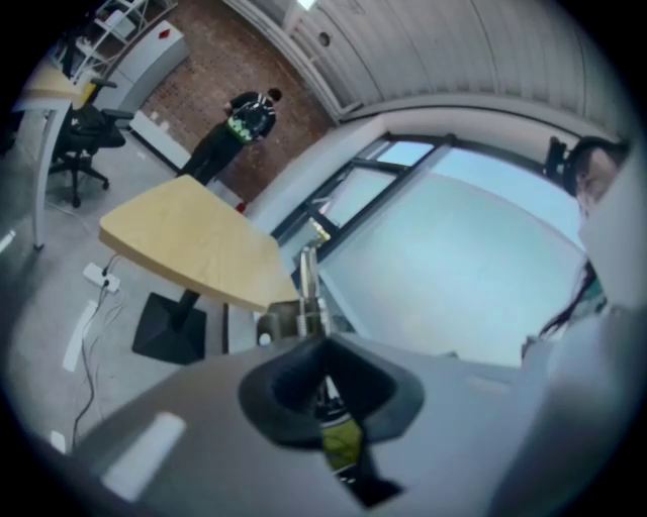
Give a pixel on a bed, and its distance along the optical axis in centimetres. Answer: Can't see any bed.
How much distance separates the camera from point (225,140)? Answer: ~121.7 centimetres.
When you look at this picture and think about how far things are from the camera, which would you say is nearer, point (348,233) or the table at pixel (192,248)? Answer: The table at pixel (192,248).
